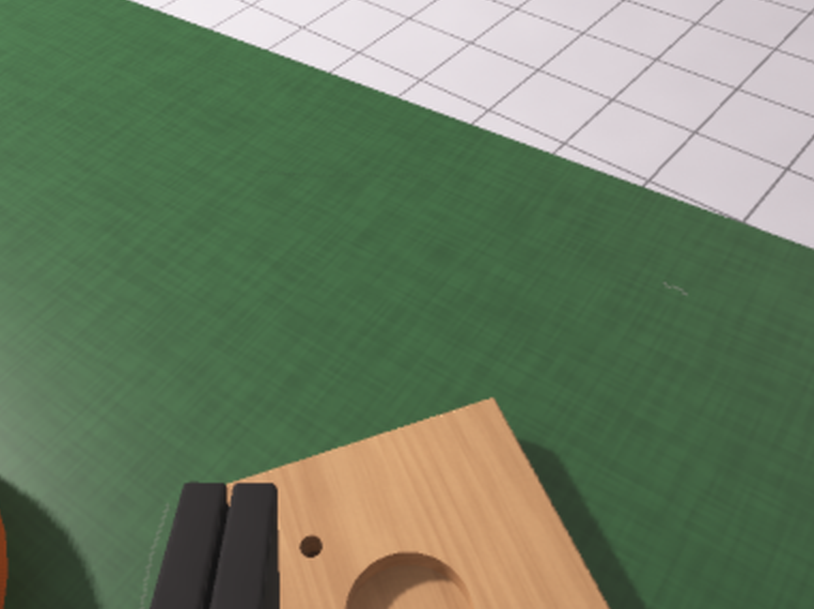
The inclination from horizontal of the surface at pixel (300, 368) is 0 degrees.
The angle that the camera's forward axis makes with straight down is 41 degrees.
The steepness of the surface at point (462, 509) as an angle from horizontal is 0 degrees.
